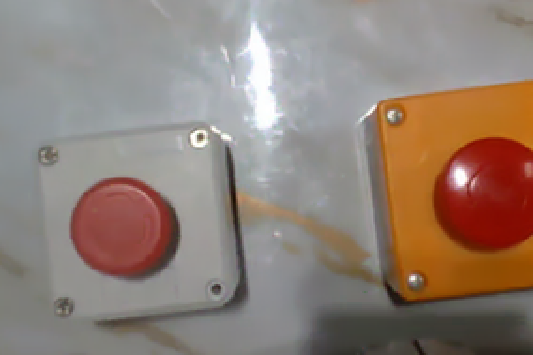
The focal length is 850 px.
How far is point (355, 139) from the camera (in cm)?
38.9
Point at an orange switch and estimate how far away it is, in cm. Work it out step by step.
Position in the image: (468, 147)
Edge pixels: (462, 91), (488, 292)
Size in the image = √((488 - 462)² + (292 - 91)²) = 203 px
Physical size ≈ 7.7 cm
Depth = focal length × physical size / size in the image = 850 × 7.7 / 203 = 32.2 cm
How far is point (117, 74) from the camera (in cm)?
39.2
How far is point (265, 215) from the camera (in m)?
0.39
